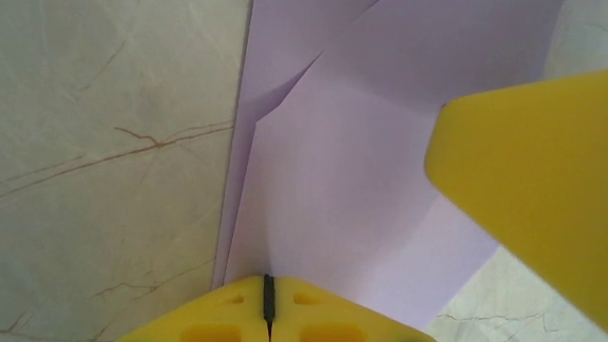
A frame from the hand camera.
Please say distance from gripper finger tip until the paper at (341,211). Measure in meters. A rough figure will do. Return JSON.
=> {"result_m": 0.03}
